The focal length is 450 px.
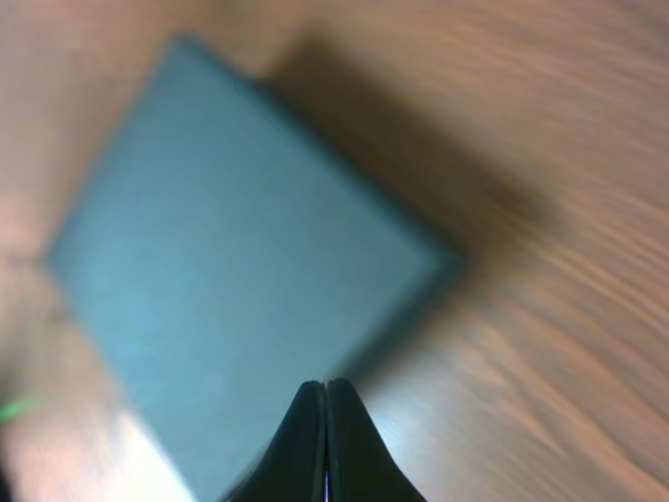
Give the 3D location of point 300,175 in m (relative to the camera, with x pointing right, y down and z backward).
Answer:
(-0.017, -0.037, -0.218)

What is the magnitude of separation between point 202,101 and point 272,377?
153mm

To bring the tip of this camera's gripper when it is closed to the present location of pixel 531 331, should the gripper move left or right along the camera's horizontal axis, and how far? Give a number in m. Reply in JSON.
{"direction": "right", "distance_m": 0.110}

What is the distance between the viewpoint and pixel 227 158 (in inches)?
9.32

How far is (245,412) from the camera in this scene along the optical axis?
223 millimetres

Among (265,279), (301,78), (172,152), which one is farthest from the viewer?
(301,78)

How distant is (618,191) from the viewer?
0.234 meters

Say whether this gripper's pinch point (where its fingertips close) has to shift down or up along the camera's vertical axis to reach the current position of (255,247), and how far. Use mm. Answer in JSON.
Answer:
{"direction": "up", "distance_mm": 36}

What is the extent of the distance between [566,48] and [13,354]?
1.746ft

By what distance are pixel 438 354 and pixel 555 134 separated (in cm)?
13.8

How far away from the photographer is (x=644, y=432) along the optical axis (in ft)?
0.734

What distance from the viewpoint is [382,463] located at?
0.060 m

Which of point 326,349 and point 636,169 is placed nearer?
point 326,349

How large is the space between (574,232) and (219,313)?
0.191 m

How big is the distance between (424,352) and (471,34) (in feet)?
0.625

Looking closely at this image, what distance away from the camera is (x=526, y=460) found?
9.63 inches

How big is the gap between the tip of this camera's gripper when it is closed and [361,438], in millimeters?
30

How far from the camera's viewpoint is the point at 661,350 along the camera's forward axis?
0.223 metres

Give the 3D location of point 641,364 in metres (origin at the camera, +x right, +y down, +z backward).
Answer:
(0.151, 0.056, -0.226)

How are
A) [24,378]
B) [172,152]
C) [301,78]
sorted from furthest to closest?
[24,378], [301,78], [172,152]

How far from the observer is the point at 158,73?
26.4cm

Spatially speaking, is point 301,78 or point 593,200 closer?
point 593,200

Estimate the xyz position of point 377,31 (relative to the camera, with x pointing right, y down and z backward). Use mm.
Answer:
(27, -143, -294)

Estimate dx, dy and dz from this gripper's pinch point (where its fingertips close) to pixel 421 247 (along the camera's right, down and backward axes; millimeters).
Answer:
(40, -36, -97)

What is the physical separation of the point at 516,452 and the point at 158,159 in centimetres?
25.8

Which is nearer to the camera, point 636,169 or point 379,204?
point 379,204

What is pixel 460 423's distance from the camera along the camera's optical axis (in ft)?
0.852
